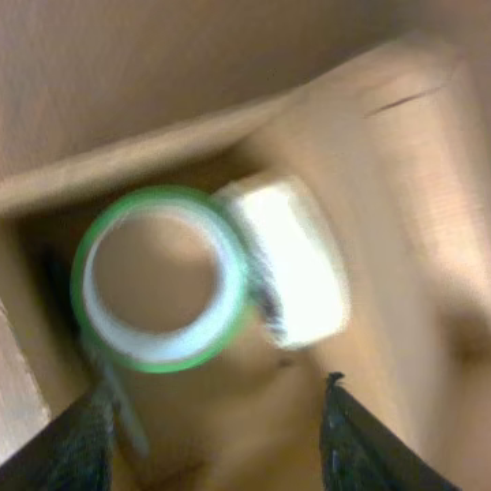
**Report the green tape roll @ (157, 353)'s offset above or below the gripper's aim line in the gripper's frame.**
down by 9.1 centimeters

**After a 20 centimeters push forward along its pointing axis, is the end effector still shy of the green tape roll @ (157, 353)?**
no

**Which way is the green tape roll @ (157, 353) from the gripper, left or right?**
left

